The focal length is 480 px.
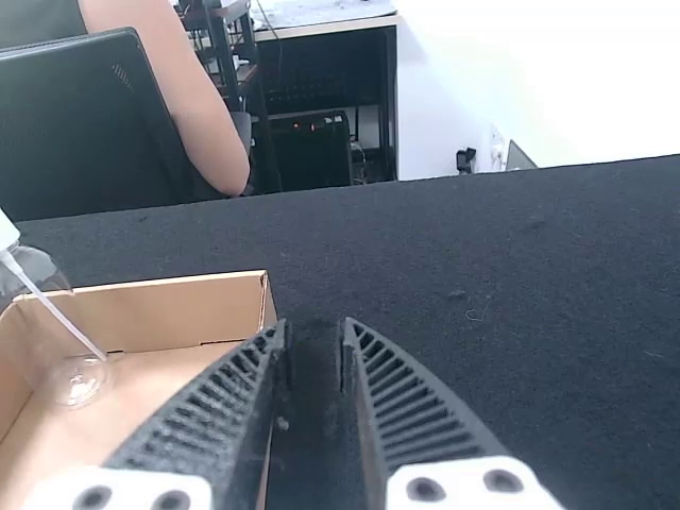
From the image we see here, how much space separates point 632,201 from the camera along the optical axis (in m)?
0.332

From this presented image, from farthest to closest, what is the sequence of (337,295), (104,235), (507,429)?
(104,235), (337,295), (507,429)

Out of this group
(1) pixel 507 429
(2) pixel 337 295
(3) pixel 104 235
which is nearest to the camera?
(1) pixel 507 429

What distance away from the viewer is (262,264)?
346mm

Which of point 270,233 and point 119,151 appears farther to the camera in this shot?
point 119,151

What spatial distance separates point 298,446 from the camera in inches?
9.10

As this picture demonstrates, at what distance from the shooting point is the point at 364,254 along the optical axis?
33.5 cm

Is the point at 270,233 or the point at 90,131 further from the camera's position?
the point at 90,131

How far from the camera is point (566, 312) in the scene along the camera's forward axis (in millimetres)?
267

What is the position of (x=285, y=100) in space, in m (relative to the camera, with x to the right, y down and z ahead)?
(-0.137, -0.443, 1.419)

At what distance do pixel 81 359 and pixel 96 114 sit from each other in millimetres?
318

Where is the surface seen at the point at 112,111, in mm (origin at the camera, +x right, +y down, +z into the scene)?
(-223, -142, 493)

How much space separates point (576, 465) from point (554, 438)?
1.4cm

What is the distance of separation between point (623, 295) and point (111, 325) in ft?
0.955

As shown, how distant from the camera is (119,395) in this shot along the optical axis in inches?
10.63

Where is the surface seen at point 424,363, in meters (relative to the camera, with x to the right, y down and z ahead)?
(0.049, 0.060, 0.256)

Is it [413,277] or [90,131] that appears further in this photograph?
[90,131]

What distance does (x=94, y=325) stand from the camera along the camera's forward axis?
0.921 ft

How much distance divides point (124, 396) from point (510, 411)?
0.203 meters

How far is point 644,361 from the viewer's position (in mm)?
236

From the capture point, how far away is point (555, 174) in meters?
0.371

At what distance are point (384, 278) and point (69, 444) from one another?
19.9cm

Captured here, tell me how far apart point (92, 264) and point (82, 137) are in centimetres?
19.8
